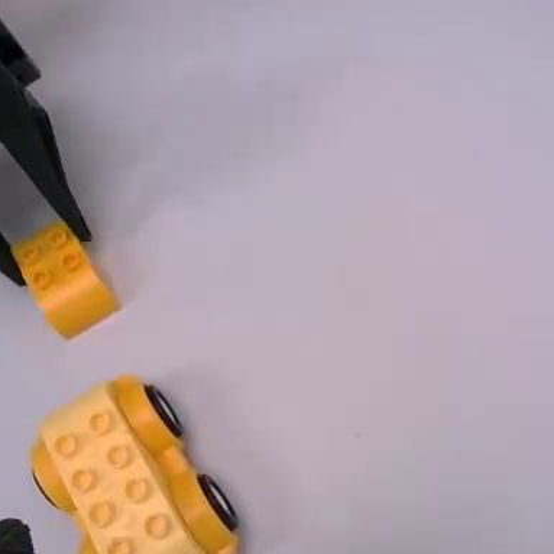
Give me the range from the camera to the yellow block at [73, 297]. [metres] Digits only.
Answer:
0.272
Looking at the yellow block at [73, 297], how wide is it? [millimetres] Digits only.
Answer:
31
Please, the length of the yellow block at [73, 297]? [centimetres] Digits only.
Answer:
5.2
